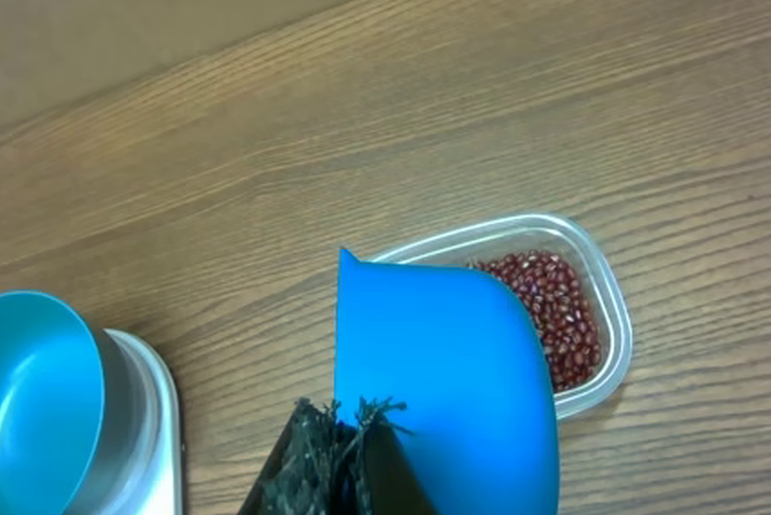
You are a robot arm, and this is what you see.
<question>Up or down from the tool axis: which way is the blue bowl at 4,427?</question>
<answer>down</answer>
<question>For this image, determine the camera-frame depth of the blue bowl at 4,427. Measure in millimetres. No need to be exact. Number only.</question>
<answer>434</answer>
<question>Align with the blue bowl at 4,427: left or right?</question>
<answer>left</answer>
